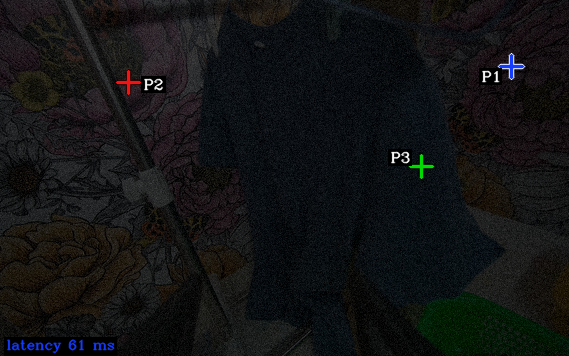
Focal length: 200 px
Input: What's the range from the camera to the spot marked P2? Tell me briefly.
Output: I'd estimate 40.5 cm.
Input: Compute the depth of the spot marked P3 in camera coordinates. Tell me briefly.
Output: I'd say 20.2 cm.
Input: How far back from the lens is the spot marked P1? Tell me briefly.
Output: 50.4 cm.
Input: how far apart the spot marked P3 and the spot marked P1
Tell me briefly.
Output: ~59.2 cm
